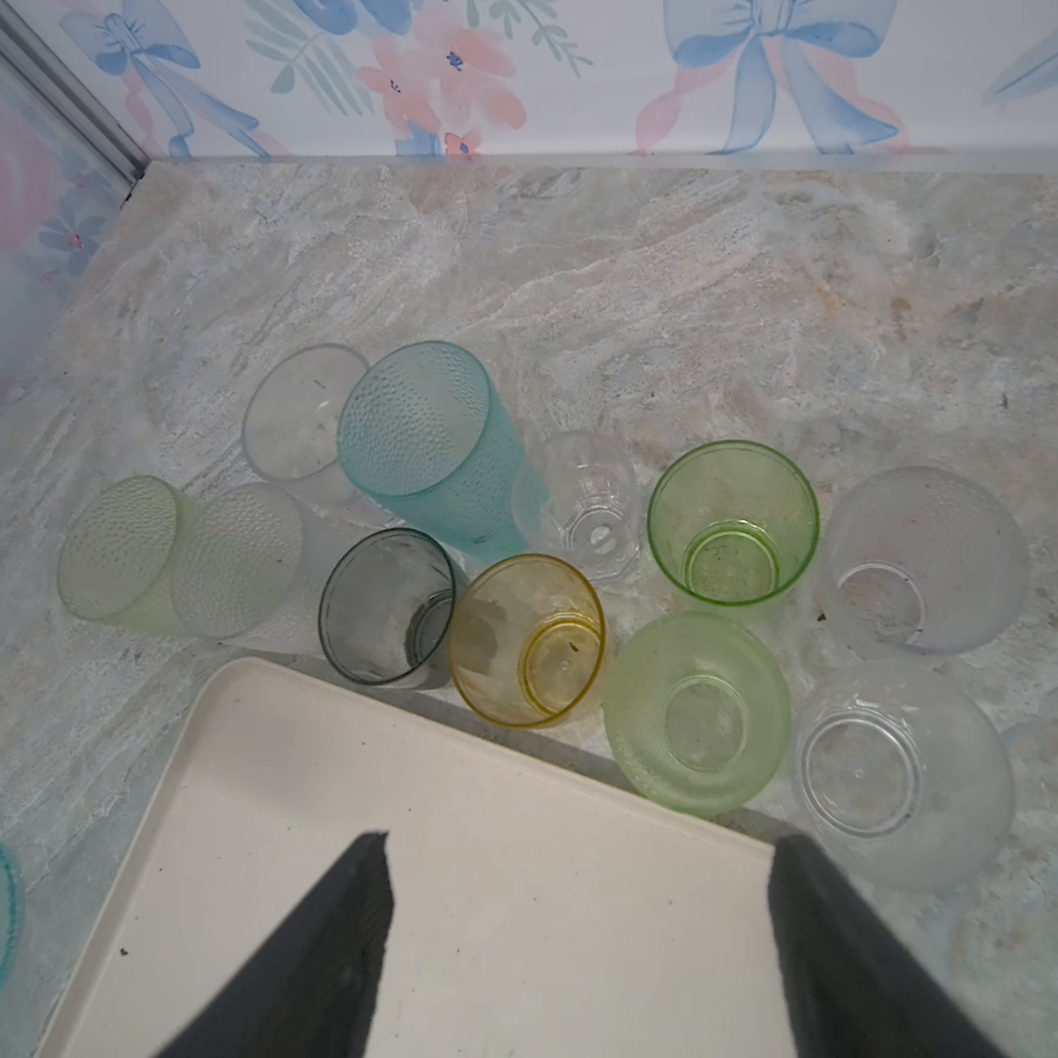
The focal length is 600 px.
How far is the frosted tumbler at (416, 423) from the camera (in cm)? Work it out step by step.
Actual size ~ 8.9 cm
Opposite edges: (355, 387), (513, 482)
Size in the image = sqrt((513 - 355)**2 + (482 - 387)**2) = 184 px
Depth = focal length * actual size / size in the image = 600 * 8.9 / 184 = 29.0 cm
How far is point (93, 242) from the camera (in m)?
0.672
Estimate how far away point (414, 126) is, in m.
0.533
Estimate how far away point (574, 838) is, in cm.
30.1
